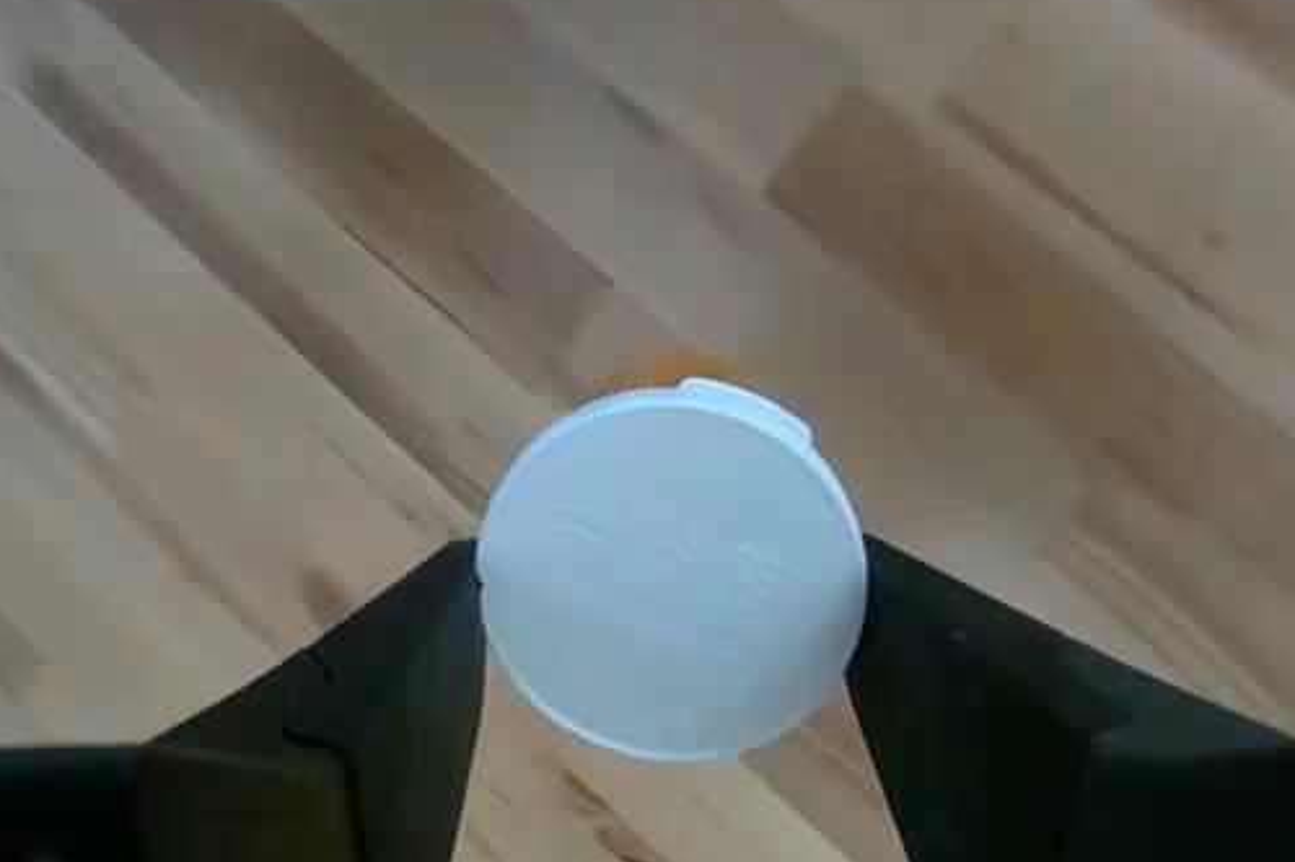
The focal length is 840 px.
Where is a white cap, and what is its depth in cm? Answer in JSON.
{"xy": [672, 552], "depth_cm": 9.6}
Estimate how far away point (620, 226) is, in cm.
24.5
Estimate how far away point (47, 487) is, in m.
0.331
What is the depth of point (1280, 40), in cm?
19.1
